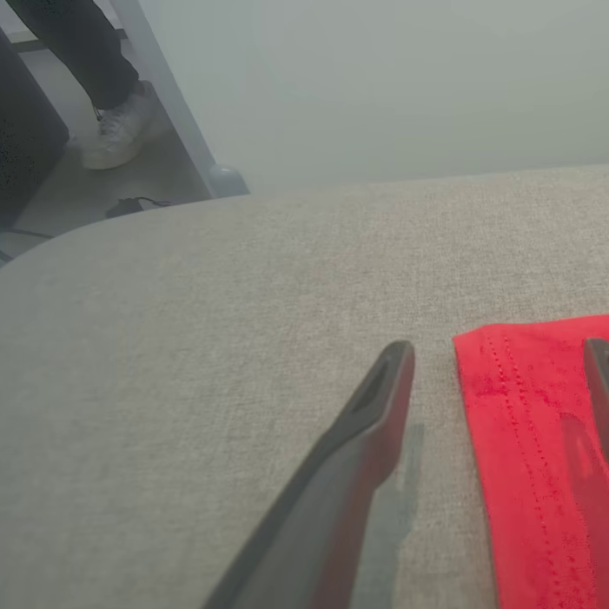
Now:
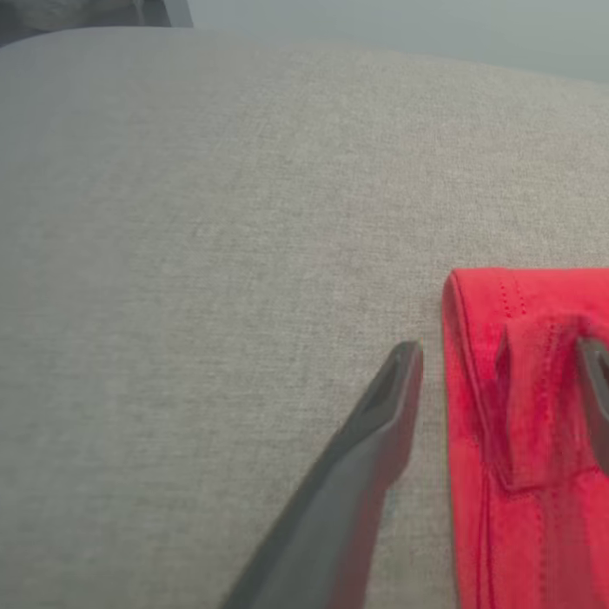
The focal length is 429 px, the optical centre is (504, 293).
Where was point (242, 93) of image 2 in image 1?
[213, 341]
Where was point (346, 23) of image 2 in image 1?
[365, 131]
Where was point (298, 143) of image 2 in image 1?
[277, 443]
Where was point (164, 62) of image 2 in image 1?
[129, 296]
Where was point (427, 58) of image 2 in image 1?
[451, 203]
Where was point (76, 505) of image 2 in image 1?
out of view
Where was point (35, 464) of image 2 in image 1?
out of view
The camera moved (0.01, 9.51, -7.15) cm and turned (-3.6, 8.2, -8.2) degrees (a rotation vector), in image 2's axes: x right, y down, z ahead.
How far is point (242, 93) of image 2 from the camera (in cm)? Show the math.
In image 1: (213, 341)
Lens distortion: small
With the camera's turn undone = (213, 341) rotated by (3.6, -8.2, 8.2) degrees = (111, 266)
Shift in y = 266 - 93 = 173 px
Pixels from centre = 266 - 293 = -27 px
Depth = (focal length * move down - pixels from centre * move ahead) / shift = (429 * 9.51 - (-27) * (-7.15)) / 173 = (4079.79 - 193.05) / 173 = 3886.74 / 173 = 22.5 cm
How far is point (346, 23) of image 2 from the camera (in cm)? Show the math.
In image 1: (365, 131)
Lens distortion: too large to triangulate
Depth by eye ≈ 51.5 cm
